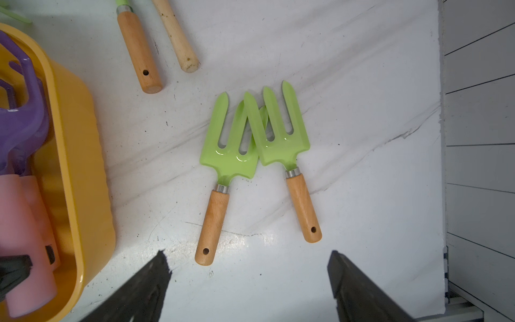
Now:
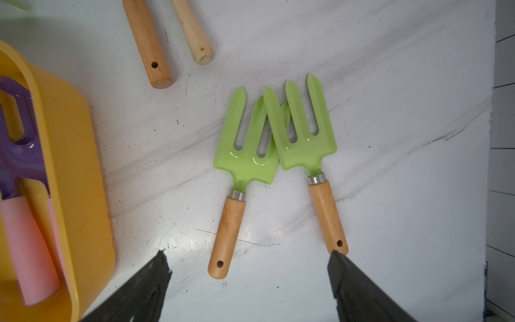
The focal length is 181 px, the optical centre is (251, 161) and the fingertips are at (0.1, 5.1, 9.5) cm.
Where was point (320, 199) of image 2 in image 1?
[295, 190]
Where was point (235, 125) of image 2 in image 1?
[219, 126]
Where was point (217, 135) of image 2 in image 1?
[203, 135]
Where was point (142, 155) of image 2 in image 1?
[134, 154]
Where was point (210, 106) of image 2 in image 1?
[197, 109]
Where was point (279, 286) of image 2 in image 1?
[262, 274]
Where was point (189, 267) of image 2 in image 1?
[177, 258]
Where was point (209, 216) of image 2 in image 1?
[196, 209]
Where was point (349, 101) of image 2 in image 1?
[319, 104]
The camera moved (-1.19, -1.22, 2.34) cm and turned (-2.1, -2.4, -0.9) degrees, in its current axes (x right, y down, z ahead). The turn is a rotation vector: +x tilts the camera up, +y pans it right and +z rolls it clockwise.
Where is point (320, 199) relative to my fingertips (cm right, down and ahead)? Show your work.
Same point in image 1: (295, 190)
Lens distortion: small
With the camera's turn undone = (295, 190) rotated by (2.1, 2.4, 0.9) degrees = (302, 184)
Disparity in x = 302 - 320 = -18 px
Pixels from centre = 302 - 251 = 51 px
Depth = (focal length * move right - pixels from centre * move ahead) / disparity = (181 * (-1.19) - 51 * 2.34) / (-18) = (-215.39 - 119.34) / (-18) = -334.73 / (-18) = 18.6 cm
Right of the camera: about 7.1 cm
Down from the camera: about 3.7 cm
From the fingertips = (right, down, depth) - fingertips = (7.1, 3.7, 18.6) - (0.1, 5.1, 9.5) = (7.0, -1.4, 9.1) cm
Between the fingers? no
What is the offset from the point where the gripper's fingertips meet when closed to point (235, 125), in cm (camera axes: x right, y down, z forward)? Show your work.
Same point in image 1: (219, 126)
Lens distortion: small
With the camera's turn undone = (219, 126) rotated by (2.1, 2.4, 0.9) degrees = (227, 119)
Disparity in x = 227 - 235 = -8 px, too small to triangulate
Depth by eye: about 19.8 cm
Right of the camera: about -1.8 cm
Down from the camera: about -3.6 cm
From the fingertips = (right, down, depth) - fingertips = (-1.8, -3.6, 19.8) - (0.1, 5.1, 9.5) = (-1.9, -8.7, 10.3) cm
Between the fingers? no
